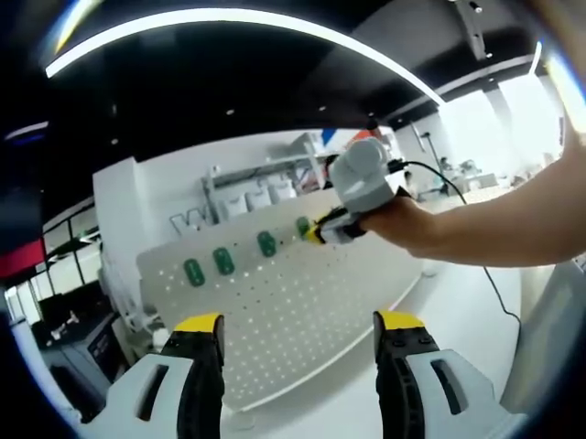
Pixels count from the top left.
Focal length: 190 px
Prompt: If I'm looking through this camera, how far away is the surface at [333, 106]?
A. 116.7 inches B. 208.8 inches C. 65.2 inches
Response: A

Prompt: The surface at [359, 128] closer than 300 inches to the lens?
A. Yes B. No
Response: A

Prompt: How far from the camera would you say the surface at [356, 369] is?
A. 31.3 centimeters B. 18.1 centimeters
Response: A

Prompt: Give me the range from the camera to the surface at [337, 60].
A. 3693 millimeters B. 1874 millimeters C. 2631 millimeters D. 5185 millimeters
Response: B

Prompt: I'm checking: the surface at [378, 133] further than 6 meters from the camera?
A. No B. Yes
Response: A

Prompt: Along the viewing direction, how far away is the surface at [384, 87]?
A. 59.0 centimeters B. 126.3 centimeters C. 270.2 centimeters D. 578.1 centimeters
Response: C

